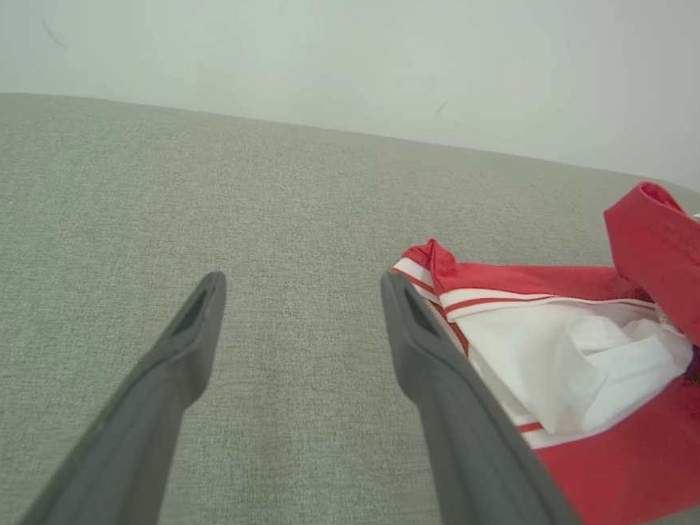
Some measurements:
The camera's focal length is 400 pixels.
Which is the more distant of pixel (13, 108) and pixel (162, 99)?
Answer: pixel (162, 99)
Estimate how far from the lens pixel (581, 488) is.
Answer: 20.0 cm
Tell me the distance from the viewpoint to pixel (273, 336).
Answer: 21.2 cm
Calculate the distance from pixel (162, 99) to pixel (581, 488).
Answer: 62.0 cm
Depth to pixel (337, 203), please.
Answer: 31.2 cm
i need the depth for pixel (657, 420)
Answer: 23.1 cm
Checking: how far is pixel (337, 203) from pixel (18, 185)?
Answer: 23.4 cm
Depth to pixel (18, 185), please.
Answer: 24.2 cm
